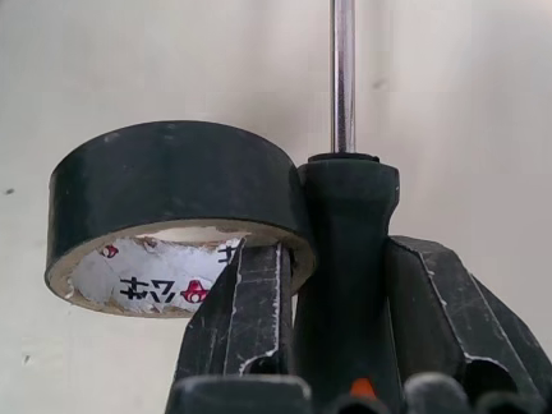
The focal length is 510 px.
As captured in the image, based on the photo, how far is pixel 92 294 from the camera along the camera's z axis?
0.11m

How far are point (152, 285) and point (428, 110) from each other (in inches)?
3.46

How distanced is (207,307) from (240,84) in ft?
0.26

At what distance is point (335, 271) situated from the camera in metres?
0.10

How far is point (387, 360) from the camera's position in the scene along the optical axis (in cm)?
9.7

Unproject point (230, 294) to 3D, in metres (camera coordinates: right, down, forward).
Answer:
(-0.007, 0.013, 0.077)

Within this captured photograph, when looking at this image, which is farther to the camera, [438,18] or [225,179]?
[438,18]

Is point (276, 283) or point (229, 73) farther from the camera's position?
point (229, 73)

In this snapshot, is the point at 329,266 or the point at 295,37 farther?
the point at 295,37

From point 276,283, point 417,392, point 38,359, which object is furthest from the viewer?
point 38,359

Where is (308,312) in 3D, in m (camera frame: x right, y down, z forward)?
(0.007, 0.021, 0.100)

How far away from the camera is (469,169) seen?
0.461ft

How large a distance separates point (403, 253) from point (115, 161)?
0.05 m

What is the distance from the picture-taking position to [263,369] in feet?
0.20

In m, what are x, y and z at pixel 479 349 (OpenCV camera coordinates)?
(0.026, 0.018, 0.063)

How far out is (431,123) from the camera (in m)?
0.14

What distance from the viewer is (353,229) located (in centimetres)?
9.7

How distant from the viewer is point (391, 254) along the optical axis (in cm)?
9.5

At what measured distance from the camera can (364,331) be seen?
0.318 ft

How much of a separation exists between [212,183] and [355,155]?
37mm

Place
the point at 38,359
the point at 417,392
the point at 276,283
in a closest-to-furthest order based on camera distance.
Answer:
the point at 417,392 < the point at 276,283 < the point at 38,359

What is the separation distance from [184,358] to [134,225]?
0.075ft

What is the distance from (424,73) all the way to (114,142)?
9.4 cm
